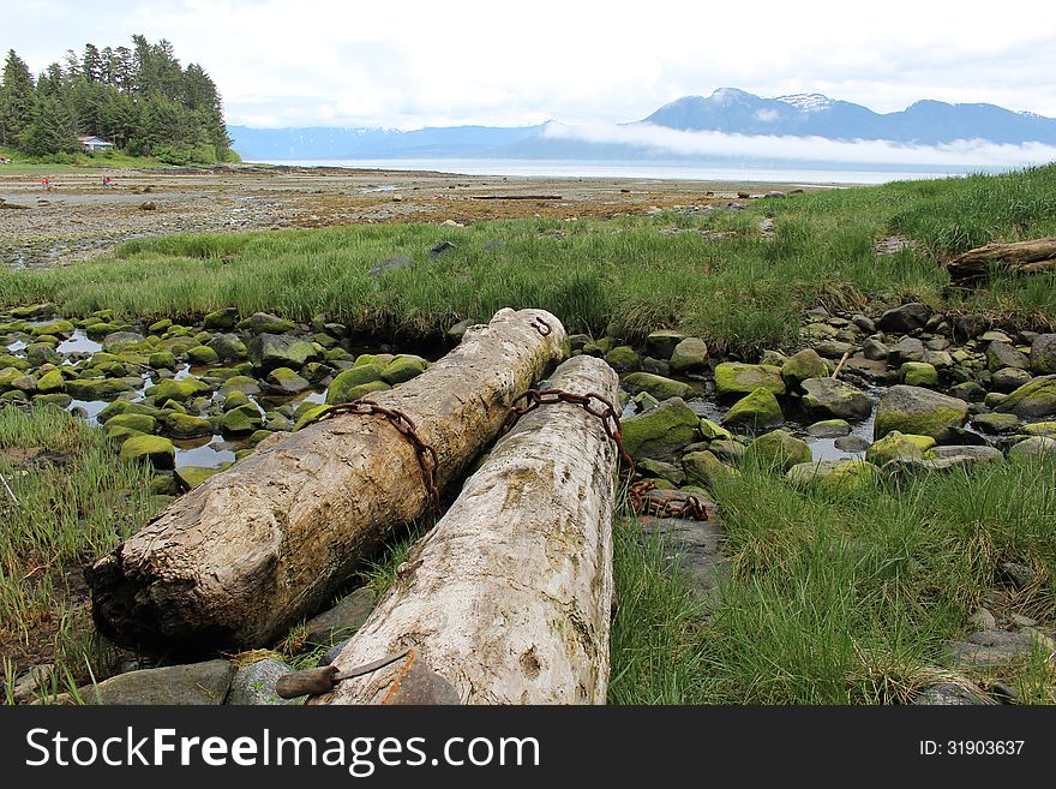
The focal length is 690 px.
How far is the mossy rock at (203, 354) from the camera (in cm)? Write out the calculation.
Edges: (187, 355), (218, 355)
Real size ≈ 37.4 cm
Size in the image = 218 − 187 = 31 px
Depth = focal length × real size ÷ size in the image = 690 × 37.4 ÷ 31 = 832.5 cm
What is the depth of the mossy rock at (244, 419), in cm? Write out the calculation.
Edges: (219, 420), (263, 420)
Real size ≈ 38.5 cm
Size in the image = 263 − 219 = 44 px
Depth = focal length × real size ÷ size in the image = 690 × 38.5 ÷ 44 = 603.8 cm
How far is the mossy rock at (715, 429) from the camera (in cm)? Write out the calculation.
Edges: (698, 421), (732, 439)
Real size ≈ 30.0 cm
Size in the image = √((732 − 698)² + (439 − 421)²) = 38 px
Depth = focal length × real size ÷ size in the image = 690 × 30.0 ÷ 38 = 544.7 cm
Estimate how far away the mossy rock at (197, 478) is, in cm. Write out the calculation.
Edges: (180, 488), (219, 468)
Real size ≈ 28.8 cm
Size in the image = √((219 − 180)² + (488 − 468)²) = 44 px
Depth = focal length × real size ÷ size in the image = 690 × 28.8 ÷ 44 = 451.6 cm
